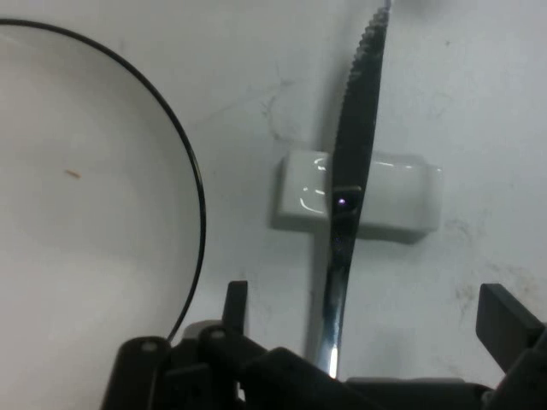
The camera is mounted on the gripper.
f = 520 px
(1) What's the depth of the knife near 350,206 in this frame?
Solution: 22.9 centimeters
(2) How far into the scene is the point at 217,21, counting from the camera?
Solution: 25.5 centimeters
(3) Camera-to-point at 270,52 range?
Solution: 25.3 centimeters
(4) The point at 161,328 is how far from the camera?
Solution: 22.6 centimeters
(5) Please tell me the depth of the point at 208,302 as seen from the camera.
Solution: 23.7 centimeters
(6) I want to know how far the point at 190,163 is from the camera.
Solution: 23.6 centimeters
(7) Depth of the point at 376,170 from the viewer?
Solution: 23.5 centimeters
(8) Please tell me the depth of the point at 380,35 as seen from the camera.
Solution: 22.1 centimeters
